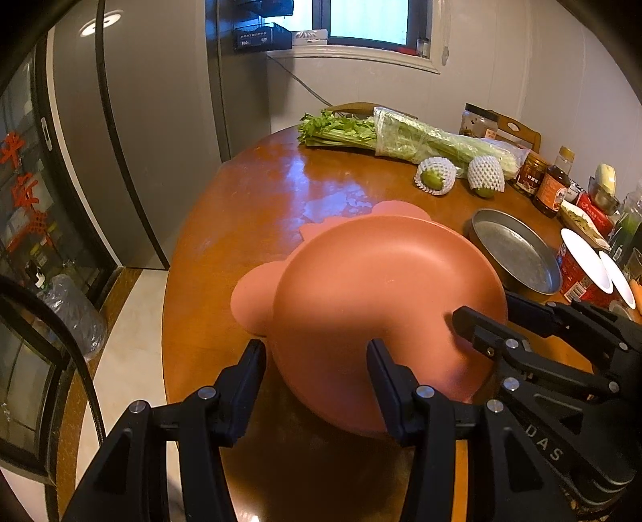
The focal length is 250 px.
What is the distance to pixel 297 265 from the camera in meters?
0.148

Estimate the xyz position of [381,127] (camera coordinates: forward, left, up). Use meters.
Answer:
(0.325, -0.099, 0.241)

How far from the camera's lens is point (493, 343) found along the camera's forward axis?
0.099 m

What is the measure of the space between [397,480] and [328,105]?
1447mm

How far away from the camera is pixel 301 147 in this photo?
401 mm

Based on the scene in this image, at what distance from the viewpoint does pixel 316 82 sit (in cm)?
98.5

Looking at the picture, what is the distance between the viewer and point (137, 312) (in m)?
1.004

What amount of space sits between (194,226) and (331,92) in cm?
124.3

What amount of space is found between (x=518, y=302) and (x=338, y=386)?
125 millimetres

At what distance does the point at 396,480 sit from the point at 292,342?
4.00 inches

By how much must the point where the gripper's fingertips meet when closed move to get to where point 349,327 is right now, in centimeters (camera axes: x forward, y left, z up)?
(1.7, -1.9, 0.6)

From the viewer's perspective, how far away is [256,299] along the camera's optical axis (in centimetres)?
17.8

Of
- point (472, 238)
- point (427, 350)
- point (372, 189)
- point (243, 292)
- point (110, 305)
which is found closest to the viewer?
point (427, 350)

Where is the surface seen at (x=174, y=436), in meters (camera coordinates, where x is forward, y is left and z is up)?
(0.061, 0.049, -0.053)

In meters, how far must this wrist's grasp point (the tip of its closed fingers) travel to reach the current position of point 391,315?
0.054

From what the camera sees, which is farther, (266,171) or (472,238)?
(266,171)

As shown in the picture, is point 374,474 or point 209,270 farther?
point 209,270

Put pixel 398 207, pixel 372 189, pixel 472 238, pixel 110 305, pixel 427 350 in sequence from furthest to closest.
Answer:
pixel 110 305
pixel 372 189
pixel 398 207
pixel 472 238
pixel 427 350

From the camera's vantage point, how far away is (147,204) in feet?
2.775

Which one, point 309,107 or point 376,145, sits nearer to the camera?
point 376,145

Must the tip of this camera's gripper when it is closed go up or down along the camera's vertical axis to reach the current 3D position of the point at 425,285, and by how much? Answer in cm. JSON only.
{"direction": "up", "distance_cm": 3.1}

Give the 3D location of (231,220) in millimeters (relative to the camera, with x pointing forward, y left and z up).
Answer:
(248, 94, 65)

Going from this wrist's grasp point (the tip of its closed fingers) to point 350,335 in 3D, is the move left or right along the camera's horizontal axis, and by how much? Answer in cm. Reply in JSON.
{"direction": "right", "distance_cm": 1.9}

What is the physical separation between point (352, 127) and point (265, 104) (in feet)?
3.316

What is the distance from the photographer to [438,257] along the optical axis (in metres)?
0.169

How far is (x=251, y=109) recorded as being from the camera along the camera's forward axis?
87.1cm

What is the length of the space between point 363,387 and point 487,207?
33.8 centimetres
